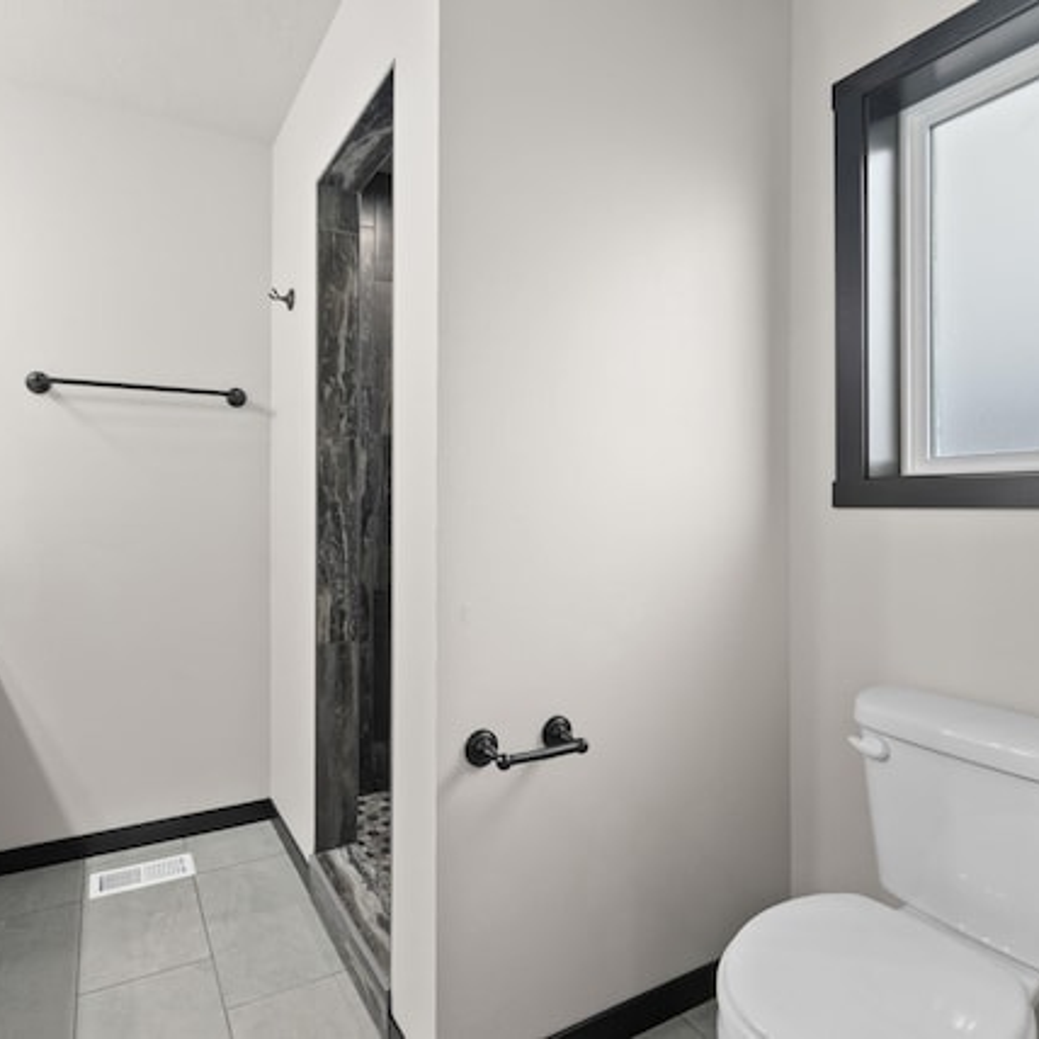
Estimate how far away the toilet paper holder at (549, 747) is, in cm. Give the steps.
Edge pixels: (465, 759), (585, 738)
Actual size: about 22.7 cm
Apparent size = sqrt((585 - 465)^2 + (759 - 738)^2) = 122 px
Focal length: about 690 px
Distance from the camera = focal length * actual size / apparent size = 690 * 22.7 / 122 = 128.4 cm
